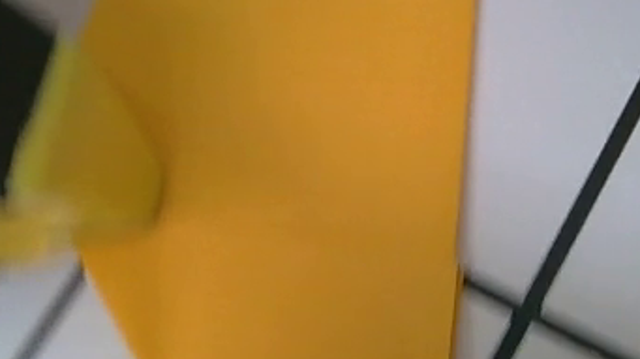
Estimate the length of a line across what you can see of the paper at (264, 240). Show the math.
True size: about 7.6 cm
Edge pixels: (146, 232), (455, 254)
Apparent size = sqrt((455 - 146)^2 + (254 - 232)^2) = 310 px
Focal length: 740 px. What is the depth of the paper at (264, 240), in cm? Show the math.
Depth = focal length * true size / apparent size = 740 * 7.6 / 310 = 18.1 cm
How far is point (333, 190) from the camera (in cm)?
17.5
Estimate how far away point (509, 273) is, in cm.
15.4
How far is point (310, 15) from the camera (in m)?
0.198
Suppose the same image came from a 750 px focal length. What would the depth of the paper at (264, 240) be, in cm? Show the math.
Depth = focal length * true size / apparent size = 750 * 7.6 / 310 = 18.4 cm
